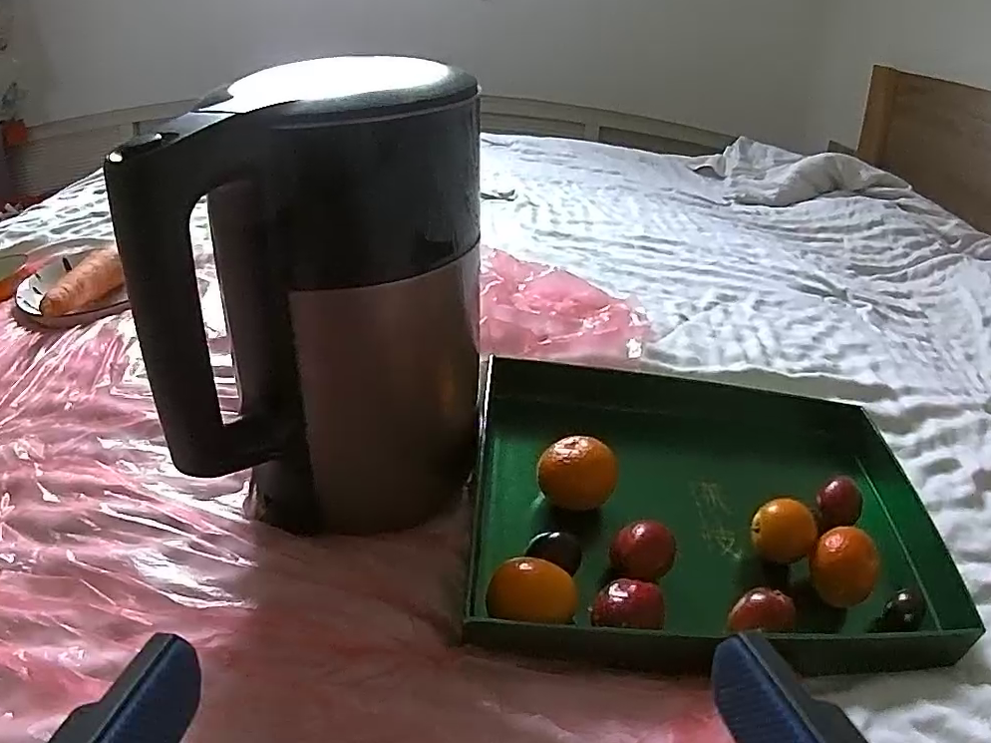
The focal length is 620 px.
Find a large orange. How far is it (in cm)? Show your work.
Location: (575, 470)
Endpoints: (536, 473), (617, 473)
Size in the image = 617 − 536 = 81 px
True size ≈ 4.4 cm
Depth = focal length × true size ÷ size in the image = 620 × 4.4 ÷ 81 = 33.7 cm
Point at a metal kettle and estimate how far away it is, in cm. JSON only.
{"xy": [337, 173], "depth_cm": 20.9}
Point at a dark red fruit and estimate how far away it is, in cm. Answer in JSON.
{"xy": [642, 552], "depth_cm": 29.3}
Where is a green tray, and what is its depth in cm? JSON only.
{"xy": [703, 452], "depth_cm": 39.4}
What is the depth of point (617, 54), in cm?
162.9
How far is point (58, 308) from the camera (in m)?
0.458
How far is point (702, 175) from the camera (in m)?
1.221
